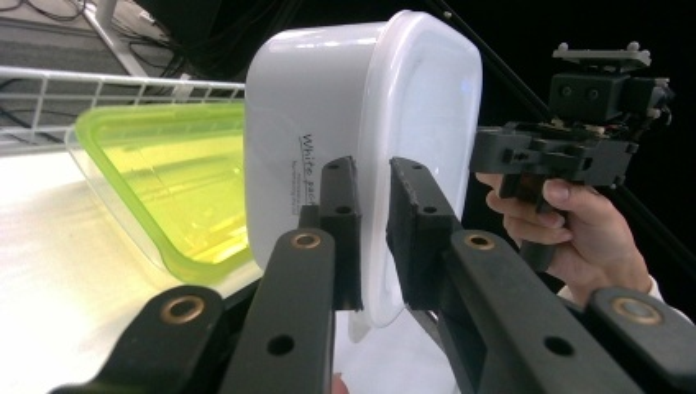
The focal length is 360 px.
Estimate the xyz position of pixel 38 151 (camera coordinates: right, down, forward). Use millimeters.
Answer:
(-181, -27, 206)

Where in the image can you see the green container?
(176,184)

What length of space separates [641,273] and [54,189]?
1.343 ft

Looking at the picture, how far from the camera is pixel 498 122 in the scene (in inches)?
43.66

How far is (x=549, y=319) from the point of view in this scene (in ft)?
0.173

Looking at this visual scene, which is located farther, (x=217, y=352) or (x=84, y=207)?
(x=84, y=207)

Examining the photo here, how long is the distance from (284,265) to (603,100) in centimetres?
24.2

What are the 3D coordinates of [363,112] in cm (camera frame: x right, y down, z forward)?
(0.5, -2.7, 11.5)

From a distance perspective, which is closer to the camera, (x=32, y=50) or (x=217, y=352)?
(x=217, y=352)

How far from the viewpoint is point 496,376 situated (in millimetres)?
54

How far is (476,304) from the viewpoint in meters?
0.061

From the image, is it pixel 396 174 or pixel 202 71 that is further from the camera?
pixel 202 71

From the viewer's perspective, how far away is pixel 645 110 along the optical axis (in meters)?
0.216

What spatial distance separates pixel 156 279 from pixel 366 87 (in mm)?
167

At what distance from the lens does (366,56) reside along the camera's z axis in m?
0.120

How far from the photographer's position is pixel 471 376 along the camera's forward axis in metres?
0.066

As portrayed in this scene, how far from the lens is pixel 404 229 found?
3.45 inches

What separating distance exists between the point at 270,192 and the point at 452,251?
101 millimetres
